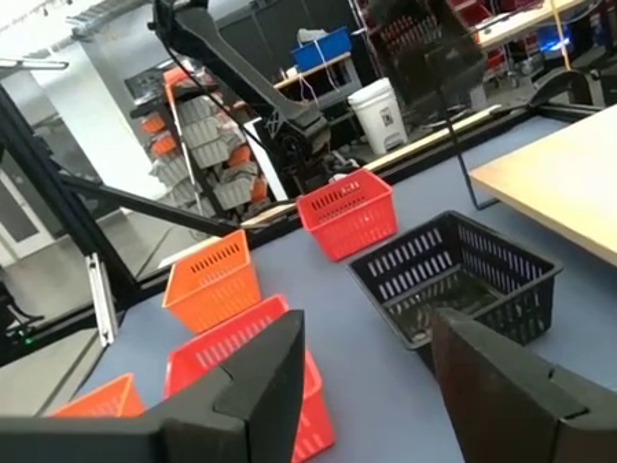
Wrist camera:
[request] Bucketing x into two bins where bin 0 is the right half, which does the orange basket at (215, 289) fall in, column 0 or column 1?
[reply] column 1
[request] Hit the black basket at (450, 265) sideways toward the farthest side edge of the frame. Which way is that, right or left?
[reply] left
[request] Would the black basket at (450, 265) get closer to the centre if the camera's view shifted left?
[reply] no
[request] If you covered the right half of this photo with your hand, would most of the orange basket at (215, 289) still be visible?
[reply] yes
